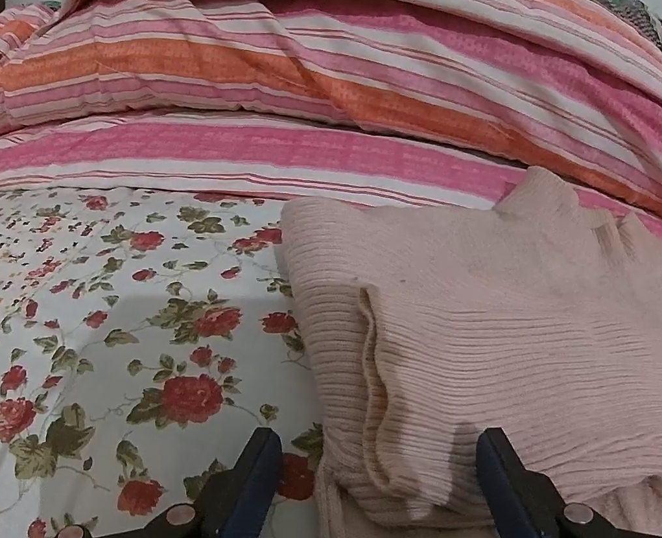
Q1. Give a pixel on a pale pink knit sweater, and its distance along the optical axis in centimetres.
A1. (567, 338), 12.9 cm

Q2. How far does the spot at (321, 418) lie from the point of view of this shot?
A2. 12.4 cm.

